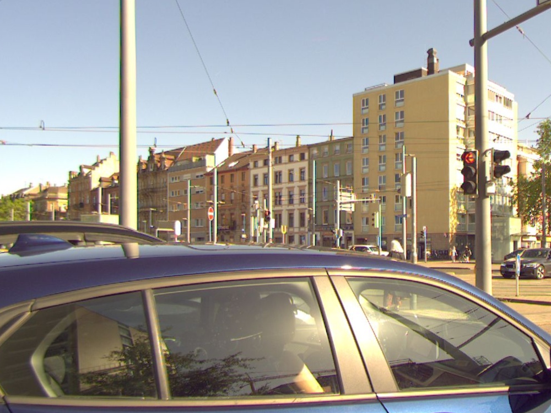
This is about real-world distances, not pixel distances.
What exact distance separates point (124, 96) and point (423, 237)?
6342 cm

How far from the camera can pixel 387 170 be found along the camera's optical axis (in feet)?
239

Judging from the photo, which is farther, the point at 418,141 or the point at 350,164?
the point at 350,164

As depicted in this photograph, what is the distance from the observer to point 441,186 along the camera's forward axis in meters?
66.6

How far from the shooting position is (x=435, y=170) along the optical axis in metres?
67.4

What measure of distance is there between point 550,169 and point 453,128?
12813 mm

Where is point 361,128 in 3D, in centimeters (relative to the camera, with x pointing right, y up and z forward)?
(1238, 1056, 7670)

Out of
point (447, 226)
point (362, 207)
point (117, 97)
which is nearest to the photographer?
point (117, 97)

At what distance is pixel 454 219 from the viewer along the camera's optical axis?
220 feet

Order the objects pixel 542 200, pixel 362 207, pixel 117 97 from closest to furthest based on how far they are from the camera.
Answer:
pixel 117 97
pixel 542 200
pixel 362 207

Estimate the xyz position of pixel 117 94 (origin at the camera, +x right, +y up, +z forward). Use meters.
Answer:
(-2.40, 1.64, 8.80)

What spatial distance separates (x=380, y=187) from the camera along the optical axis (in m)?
73.7

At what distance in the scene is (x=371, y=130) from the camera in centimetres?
7533

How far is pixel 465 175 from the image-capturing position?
10.0m

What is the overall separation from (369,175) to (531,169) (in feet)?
69.6

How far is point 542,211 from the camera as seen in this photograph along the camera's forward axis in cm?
6074

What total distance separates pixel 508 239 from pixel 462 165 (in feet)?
141

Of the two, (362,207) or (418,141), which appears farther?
(362,207)

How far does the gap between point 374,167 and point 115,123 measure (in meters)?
67.9

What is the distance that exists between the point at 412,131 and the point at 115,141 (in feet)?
214

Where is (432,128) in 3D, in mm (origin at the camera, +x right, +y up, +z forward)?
(20091, 9618, 67898)

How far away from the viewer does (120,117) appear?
8.90 m

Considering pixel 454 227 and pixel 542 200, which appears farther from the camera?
pixel 454 227
